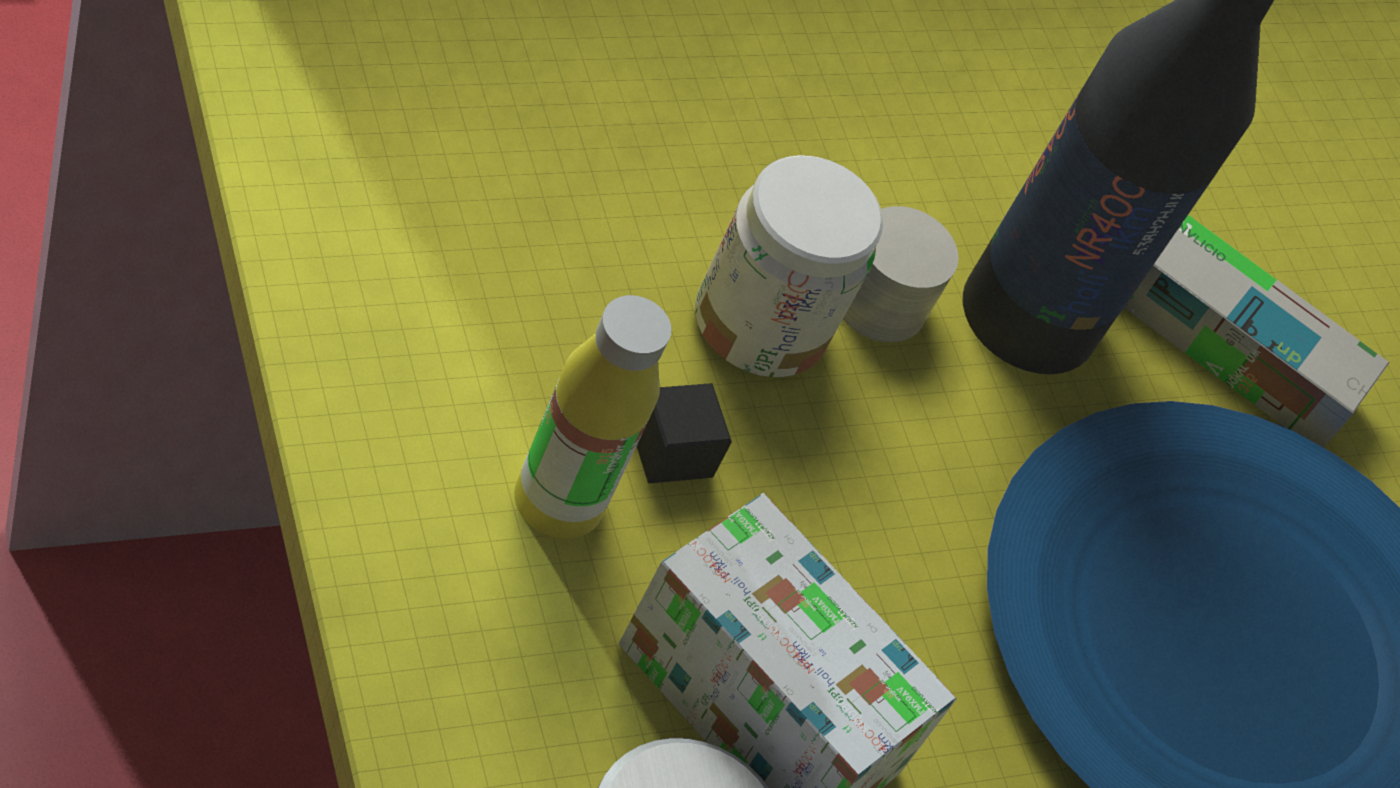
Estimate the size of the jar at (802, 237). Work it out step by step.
Real span ≈ 11.1 cm
Edges: (738, 367), (839, 165)
Span in pixels = √((839 - 738)² + (367 - 165)²) = 226 px
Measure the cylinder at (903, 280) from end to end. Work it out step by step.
Real span ≈ 6.8 cm
Edges: (883, 341), (927, 214)
Span in pixels = √((927 - 883)² + (341 - 214)²) = 134 px
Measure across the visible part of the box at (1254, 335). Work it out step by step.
Real span ≈ 5.9 cm
Edges: (1222, 380), (1289, 289)
Span in pixels = √((1289 - 1222)² + (380 - 289)²) = 113 px
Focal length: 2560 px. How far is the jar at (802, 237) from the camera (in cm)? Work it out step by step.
Distance from the camera = focal length × real span / span in pixels = 2560 × 11.1 / 226 = 125.7 cm
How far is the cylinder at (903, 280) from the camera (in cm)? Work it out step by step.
Distance from the camera = focal length × real span / span in pixels = 2560 × 6.8 / 134 = 129.9 cm
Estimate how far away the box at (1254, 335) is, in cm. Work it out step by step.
Distance from the camera = focal length × real span / span in pixels = 2560 × 5.9 / 113 = 133.7 cm
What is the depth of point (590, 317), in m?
1.259
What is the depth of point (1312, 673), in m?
1.254
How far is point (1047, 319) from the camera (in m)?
1.286
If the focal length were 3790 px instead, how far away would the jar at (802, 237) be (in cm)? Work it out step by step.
Distance from the camera = focal length × real span / span in pixels = 3790 × 11.1 / 226 = 186.1 cm
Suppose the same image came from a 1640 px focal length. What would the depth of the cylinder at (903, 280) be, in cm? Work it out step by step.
Distance from the camera = focal length × real span / span in pixels = 1640 × 6.8 / 134 = 83.2 cm
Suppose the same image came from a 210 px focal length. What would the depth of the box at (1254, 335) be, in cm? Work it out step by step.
Distance from the camera = focal length × real span / span in pixels = 210 × 5.9 / 113 = 11.0 cm
